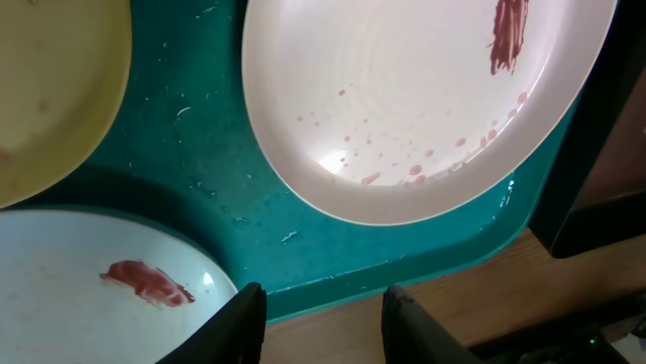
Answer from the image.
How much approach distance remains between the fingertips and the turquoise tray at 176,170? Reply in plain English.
Approximately 0.080 m.

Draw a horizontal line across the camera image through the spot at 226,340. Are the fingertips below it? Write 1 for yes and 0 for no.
0.

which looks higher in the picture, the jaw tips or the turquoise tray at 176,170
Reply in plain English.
In the picture, the turquoise tray at 176,170 appears higher than the jaw tips.

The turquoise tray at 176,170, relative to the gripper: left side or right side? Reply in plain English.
I'd say left.

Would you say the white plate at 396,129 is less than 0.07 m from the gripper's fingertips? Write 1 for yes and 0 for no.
0

